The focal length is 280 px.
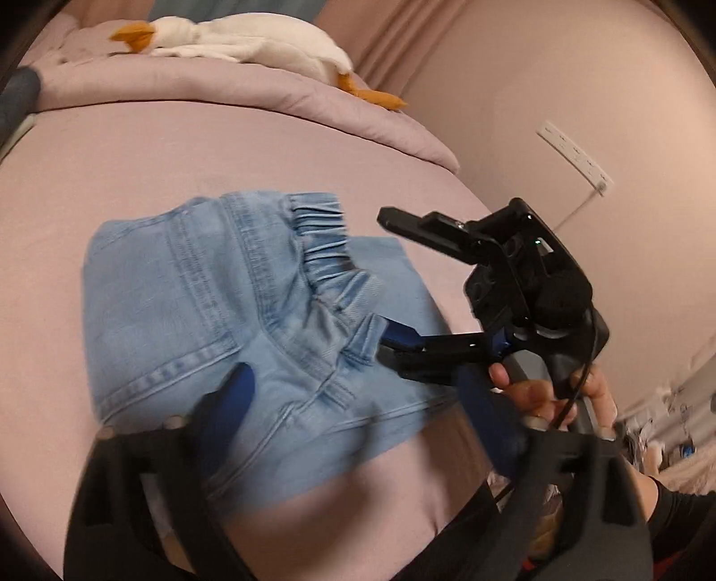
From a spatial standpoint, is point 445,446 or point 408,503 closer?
point 408,503

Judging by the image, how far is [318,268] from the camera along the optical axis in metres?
0.20

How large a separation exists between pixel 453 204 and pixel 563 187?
746mm

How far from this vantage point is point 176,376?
12.5 cm

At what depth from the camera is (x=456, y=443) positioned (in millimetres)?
202

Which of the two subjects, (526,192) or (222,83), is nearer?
(222,83)

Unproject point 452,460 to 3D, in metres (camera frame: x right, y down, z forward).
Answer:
(0.077, 0.136, 0.189)

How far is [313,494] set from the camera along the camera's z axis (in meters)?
0.13

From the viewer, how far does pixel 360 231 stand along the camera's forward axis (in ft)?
1.04

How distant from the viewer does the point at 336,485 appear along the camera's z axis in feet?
0.46

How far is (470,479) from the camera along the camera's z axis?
184 millimetres

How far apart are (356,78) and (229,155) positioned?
1029 millimetres

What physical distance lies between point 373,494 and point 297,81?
0.69m

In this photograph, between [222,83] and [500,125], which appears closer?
[222,83]

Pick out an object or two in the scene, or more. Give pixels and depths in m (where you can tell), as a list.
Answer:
- bed (134, 165)
- elastic waistband (326, 250)
- duvet (268, 90): 0.413 m
- pants (233, 339): 0.154 m

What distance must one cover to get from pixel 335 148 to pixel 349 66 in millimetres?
386

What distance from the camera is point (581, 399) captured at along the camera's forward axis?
0.385ft

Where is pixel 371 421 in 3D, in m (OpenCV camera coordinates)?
(0.009, 0.085, 0.174)
